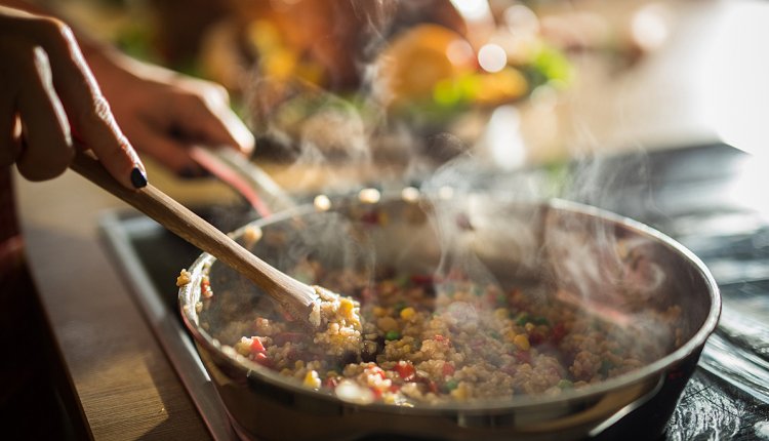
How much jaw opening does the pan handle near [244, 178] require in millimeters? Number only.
22
